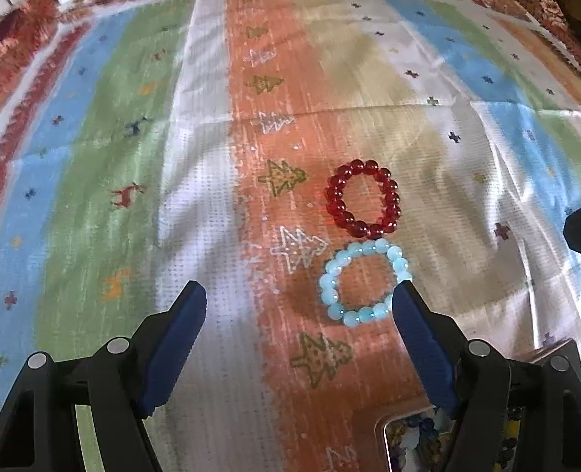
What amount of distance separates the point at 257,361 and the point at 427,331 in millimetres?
132

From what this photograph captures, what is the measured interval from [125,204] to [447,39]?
542 millimetres

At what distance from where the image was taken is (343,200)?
24.9 centimetres

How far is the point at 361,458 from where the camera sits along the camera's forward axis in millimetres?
159

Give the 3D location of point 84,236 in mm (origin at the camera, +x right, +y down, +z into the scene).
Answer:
(-177, 5, 222)

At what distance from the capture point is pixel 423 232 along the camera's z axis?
23.8 centimetres

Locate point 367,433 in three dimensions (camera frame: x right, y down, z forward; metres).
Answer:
(0.049, 0.132, 0.169)

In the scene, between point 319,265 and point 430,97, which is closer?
point 319,265

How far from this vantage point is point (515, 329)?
0.630 ft

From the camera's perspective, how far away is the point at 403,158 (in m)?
0.27

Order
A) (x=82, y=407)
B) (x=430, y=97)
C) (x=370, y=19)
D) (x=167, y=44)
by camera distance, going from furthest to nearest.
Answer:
(x=370, y=19) → (x=167, y=44) → (x=430, y=97) → (x=82, y=407)

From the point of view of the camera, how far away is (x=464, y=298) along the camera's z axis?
21.0 cm

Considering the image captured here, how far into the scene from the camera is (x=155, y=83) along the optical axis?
1.035 ft

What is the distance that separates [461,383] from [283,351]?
0.466ft

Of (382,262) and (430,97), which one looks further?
(430,97)

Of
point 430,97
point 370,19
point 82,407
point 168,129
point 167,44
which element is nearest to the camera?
point 82,407

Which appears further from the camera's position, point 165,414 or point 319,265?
point 319,265

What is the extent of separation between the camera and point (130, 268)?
211 mm

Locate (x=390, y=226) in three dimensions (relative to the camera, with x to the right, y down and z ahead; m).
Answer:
(0.080, -0.007, 0.236)

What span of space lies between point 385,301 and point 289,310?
2.67 inches

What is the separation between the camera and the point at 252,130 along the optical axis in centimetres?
28.1

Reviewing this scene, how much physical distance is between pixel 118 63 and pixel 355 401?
0.48 meters

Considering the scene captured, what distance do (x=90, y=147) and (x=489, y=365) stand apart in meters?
0.36
